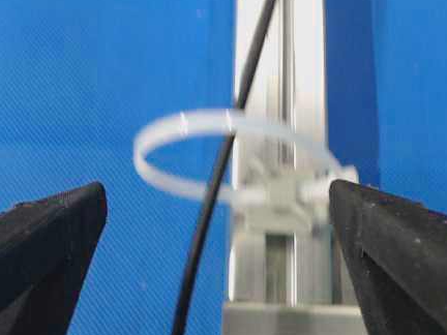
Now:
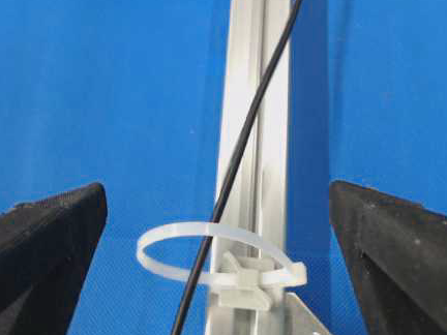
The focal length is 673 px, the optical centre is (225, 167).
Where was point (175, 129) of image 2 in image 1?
[177, 11]
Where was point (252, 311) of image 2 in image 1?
[289, 234]
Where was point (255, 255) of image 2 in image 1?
[289, 160]
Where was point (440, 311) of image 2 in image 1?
on the gripper
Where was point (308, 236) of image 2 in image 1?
[352, 136]
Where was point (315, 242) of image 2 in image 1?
[360, 143]
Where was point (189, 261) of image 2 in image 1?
[203, 174]
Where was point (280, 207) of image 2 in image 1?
[319, 98]
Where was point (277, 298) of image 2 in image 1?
[321, 215]
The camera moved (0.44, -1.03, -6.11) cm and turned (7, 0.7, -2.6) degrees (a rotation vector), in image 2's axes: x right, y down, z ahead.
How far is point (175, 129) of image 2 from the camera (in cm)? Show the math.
In image 1: (177, 11)
Lens distortion: small
Without the rotation = (177, 11) rotated by (-7, -0.7, 2.6) degrees = (175, 93)
Parallax in y = 93 − 129 = -36 px
Pixels from centre = 93 − 167 = -74 px
Depth = (focal length × move down − pixels from centre × move ahead) ÷ parallax = (673 × (-1.03) − (-74) × (-6.11)) ÷ (-36) = (-693.19 − 452.14) ÷ (-36) = -1145.33 ÷ (-36) = 31.8 cm
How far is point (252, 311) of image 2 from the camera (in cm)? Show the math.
In image 1: (289, 234)
Lens distortion: small
Without the rotation = (289, 234) rotated by (-7, -0.7, 2.6) degrees = (277, 321)
Parallax in x = 277 − 252 = 25 px
Pixels from centre = 277 − 225 = 52 px
Depth = (focal length × move right − pixels from centre × move ahead) ÷ parallax = (673 × 0.44 − 52 × (-6.11)) ÷ 25 = (296.12 − (-317.72)) ÷ 25 = 613.84 ÷ 25 = 24.6 cm
